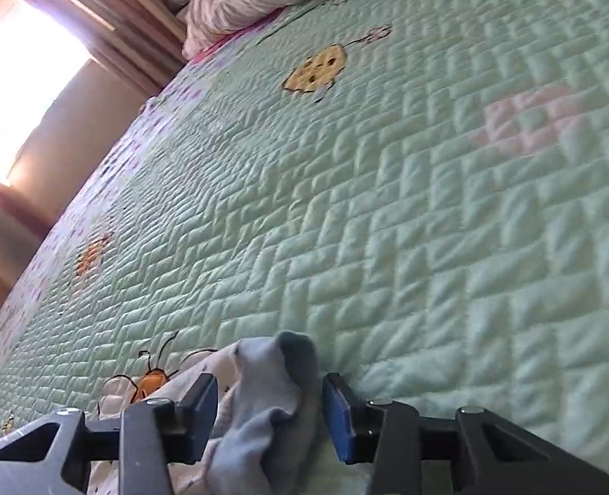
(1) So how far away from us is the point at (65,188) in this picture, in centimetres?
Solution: 204.6
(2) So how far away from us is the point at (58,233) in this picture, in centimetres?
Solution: 110.5
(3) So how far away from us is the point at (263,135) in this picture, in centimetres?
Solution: 33.8
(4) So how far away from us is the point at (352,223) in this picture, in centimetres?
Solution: 19.0
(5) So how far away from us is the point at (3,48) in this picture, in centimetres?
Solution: 196.0
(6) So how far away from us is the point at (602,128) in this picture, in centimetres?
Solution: 12.4
